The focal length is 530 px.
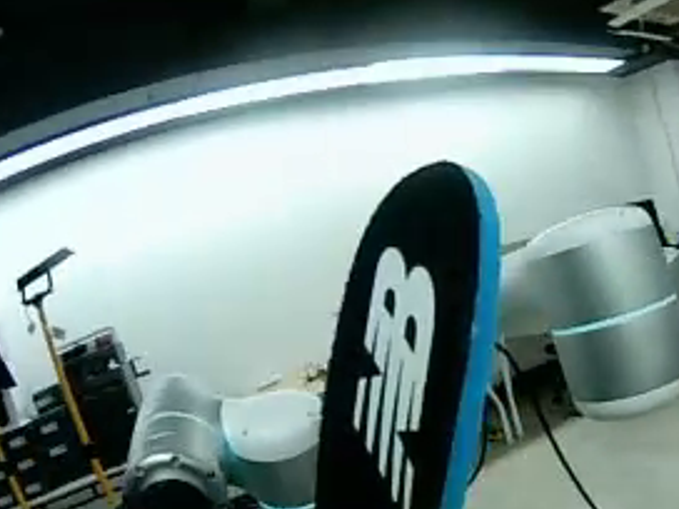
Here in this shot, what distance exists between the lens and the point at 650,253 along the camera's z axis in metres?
0.377

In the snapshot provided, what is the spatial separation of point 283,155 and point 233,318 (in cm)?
106.1

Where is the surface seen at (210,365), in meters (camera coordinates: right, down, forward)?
(-0.785, 0.638, 3.058)

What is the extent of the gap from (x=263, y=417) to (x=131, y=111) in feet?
8.853

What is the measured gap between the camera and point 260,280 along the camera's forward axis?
3.199 m

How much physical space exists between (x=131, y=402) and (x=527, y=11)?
3799 mm

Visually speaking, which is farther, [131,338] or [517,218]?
[517,218]

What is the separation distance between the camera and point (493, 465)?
2699mm

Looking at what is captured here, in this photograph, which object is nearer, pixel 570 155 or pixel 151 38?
pixel 151 38

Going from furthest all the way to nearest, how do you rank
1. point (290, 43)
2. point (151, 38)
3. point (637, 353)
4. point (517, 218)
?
point (517, 218) > point (290, 43) > point (151, 38) > point (637, 353)

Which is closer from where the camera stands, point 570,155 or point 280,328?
point 280,328

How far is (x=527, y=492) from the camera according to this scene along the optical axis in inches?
89.25

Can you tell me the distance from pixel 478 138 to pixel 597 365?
3.581 meters

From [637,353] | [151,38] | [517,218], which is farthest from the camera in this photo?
[517,218]

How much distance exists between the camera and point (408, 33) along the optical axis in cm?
332.3

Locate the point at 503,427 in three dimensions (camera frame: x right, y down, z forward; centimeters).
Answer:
(104.2, 110.0, 311.7)

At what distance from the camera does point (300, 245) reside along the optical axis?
3.291 meters

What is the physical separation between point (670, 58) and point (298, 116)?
3344 millimetres

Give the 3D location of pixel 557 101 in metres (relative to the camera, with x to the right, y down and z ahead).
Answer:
(1.743, -1.355, 4.010)

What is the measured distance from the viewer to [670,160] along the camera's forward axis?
4.047 m

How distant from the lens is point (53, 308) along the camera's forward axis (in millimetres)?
2844

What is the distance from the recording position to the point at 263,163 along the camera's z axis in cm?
329.4

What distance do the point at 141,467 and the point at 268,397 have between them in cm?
16.3
